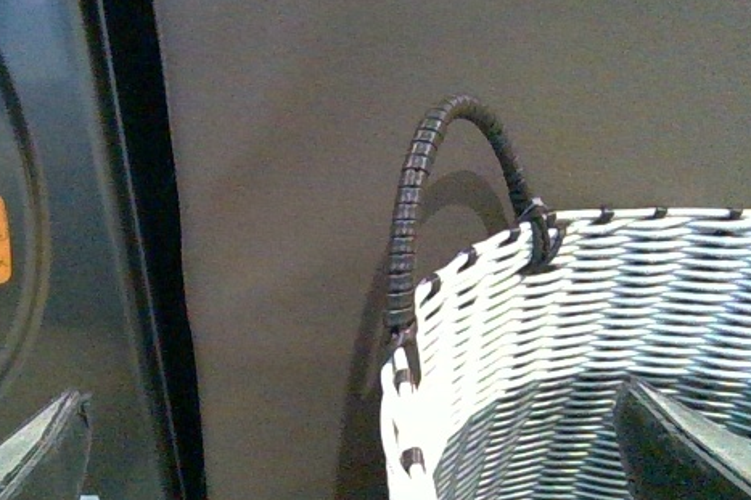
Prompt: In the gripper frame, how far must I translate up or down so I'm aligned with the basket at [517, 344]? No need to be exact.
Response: down: 17 centimetres

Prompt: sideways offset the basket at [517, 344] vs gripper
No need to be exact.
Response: right: 13 centimetres

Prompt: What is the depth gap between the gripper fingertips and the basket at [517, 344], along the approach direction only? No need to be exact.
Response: 23 centimetres

